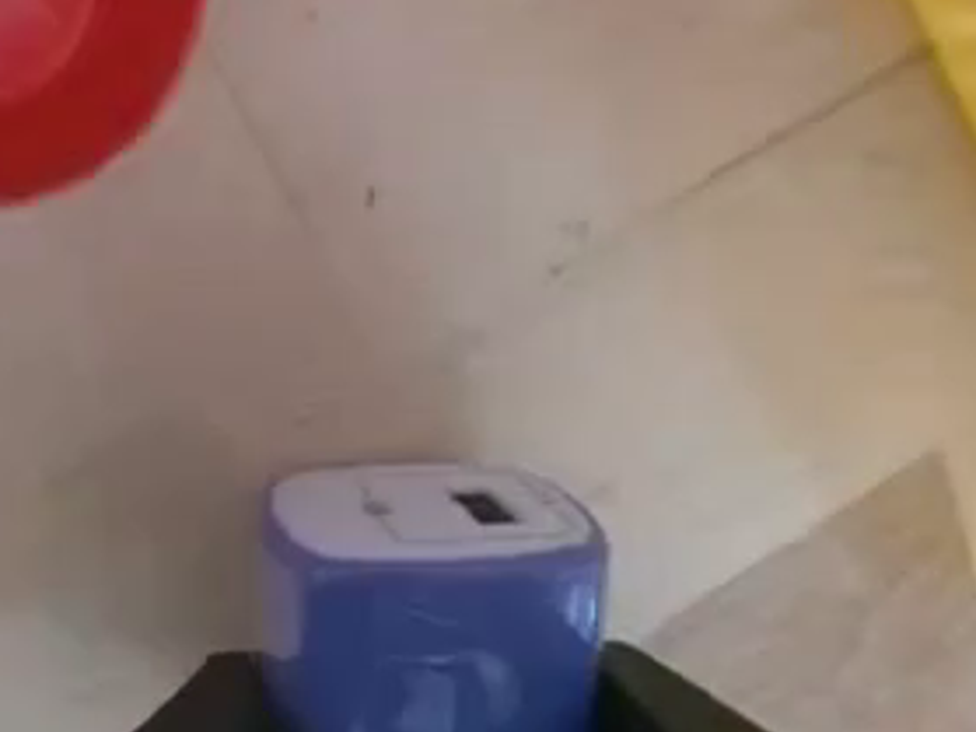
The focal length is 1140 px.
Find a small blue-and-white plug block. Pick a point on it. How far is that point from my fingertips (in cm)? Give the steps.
Where the fingertips would meet: pixel (432, 711), depth ≈ 11.0 cm
Small blue-and-white plug block: pixel (432, 677), depth ≈ 9.2 cm
Forward = object depth - fingertip depth = 9.2 - 11.0 = -1.8 cm
Right of the fingertips ≈ -0.2 cm
Down from the fingertips ≈ -0.6 cm
Straight-line distance = sqrt(forward^2 + right^2 + down^2) = sqrt((-1.8)^2 + (-0.2)^2 + (-0.6)^2) = 1.9 cm
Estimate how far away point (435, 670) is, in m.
0.09
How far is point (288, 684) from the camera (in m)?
0.09
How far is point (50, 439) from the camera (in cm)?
10.5
